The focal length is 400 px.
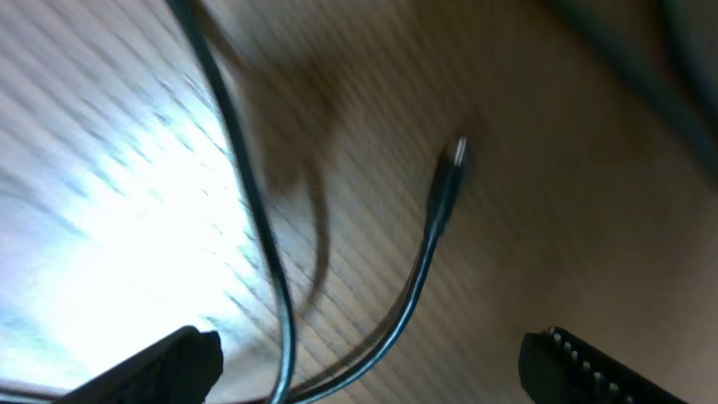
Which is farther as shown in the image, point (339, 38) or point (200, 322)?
point (200, 322)

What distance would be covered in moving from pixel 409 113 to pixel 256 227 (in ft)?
0.194

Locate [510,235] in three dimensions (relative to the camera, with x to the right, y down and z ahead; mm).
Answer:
(54, 12, 139)

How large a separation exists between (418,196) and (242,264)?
0.203 feet

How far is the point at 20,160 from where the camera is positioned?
11.4cm

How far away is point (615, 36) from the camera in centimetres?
11.7

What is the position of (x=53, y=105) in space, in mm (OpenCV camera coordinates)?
(-81, -26, 109)

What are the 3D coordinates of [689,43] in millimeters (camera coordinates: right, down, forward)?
(102, -49, 120)

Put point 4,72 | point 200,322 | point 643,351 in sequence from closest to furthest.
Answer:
1. point 4,72
2. point 200,322
3. point 643,351

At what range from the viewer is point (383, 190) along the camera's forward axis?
128 millimetres

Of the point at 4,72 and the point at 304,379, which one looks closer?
the point at 4,72

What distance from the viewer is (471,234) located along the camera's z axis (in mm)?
137

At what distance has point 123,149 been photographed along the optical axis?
0.115 m

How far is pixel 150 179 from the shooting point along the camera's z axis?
119 mm

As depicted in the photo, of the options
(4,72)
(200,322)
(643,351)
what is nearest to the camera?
(4,72)

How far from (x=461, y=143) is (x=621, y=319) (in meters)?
0.109

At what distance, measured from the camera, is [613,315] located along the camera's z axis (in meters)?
0.159

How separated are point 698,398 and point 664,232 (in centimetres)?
10.7

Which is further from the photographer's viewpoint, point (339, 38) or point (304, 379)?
point (304, 379)

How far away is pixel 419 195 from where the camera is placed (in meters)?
0.130

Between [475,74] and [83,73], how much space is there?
0.107 meters

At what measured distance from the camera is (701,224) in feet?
0.480

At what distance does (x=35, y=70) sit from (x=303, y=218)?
80 mm
